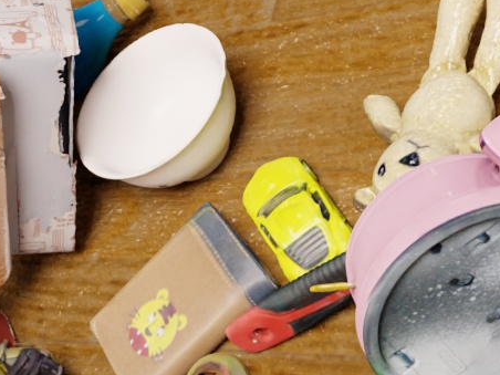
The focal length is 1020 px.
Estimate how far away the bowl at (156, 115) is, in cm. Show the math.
Edge pixels: (162, 27), (162, 187)
Actual span ≈ 10.8 cm
Span in the image = 187 − 27 = 160 px
Depth = focal length × actual span ÷ span in the image = 1020 × 10.8 ÷ 160 = 68.8 cm
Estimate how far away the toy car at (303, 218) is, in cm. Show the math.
Edge pixels: (264, 163), (323, 264)
Actual span ≈ 7.0 cm
Span in the image = √((323 − 264)² + (264 − 163)²) = 117 px
Depth = focal length × actual span ÷ span in the image = 1020 × 7.0 ÷ 117 = 61.0 cm
